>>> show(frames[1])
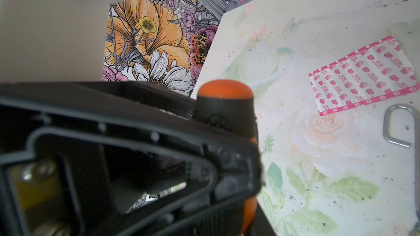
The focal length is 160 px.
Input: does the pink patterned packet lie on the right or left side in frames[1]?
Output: right
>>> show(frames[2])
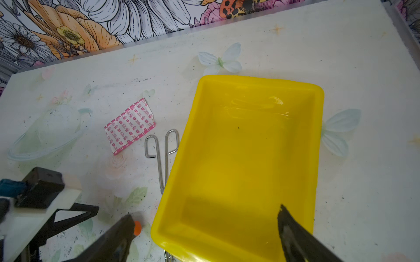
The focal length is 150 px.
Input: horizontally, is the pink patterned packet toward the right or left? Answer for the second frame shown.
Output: left
